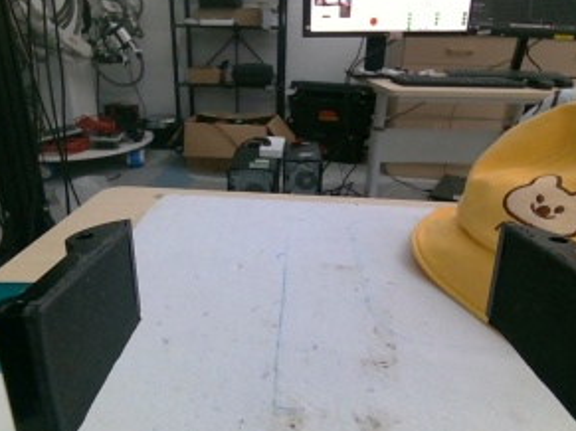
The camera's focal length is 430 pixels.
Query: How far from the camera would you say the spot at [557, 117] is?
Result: The camera is 283 mm from the spot at [557, 117].
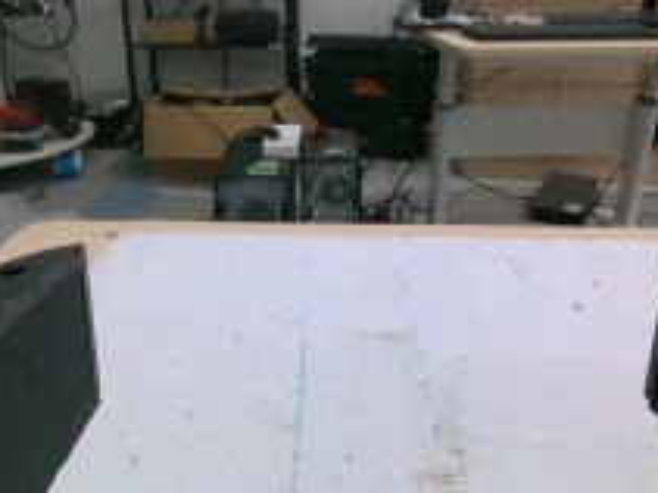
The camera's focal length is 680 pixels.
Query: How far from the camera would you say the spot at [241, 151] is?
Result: The camera is 1687 mm from the spot at [241, 151].
